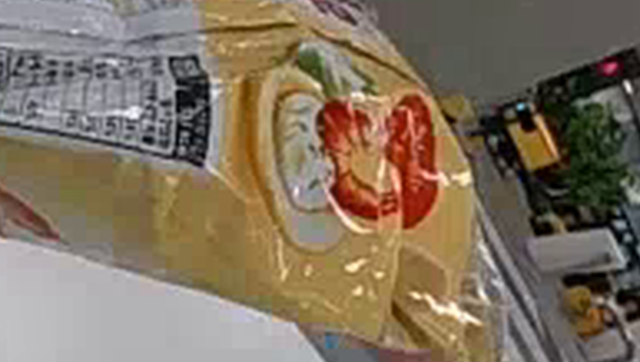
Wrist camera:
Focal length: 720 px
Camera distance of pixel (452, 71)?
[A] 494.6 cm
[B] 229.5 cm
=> [B]
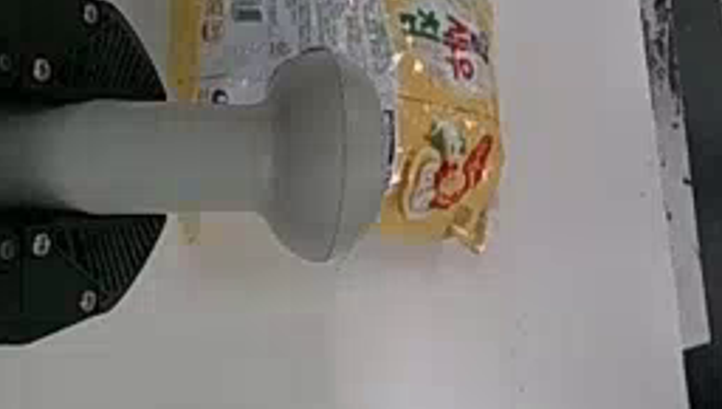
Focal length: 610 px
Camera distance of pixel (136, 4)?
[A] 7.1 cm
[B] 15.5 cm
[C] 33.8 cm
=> [C]
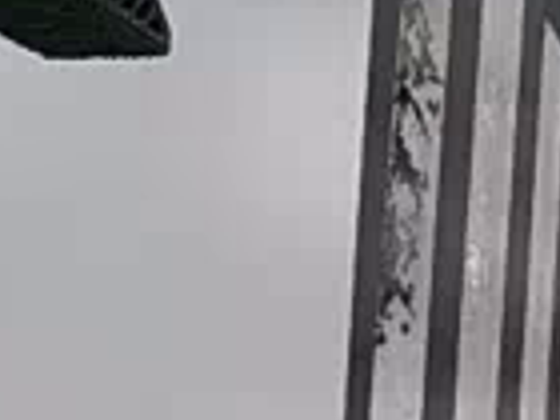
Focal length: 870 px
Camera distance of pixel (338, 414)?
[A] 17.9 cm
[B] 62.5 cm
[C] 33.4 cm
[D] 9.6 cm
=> [B]
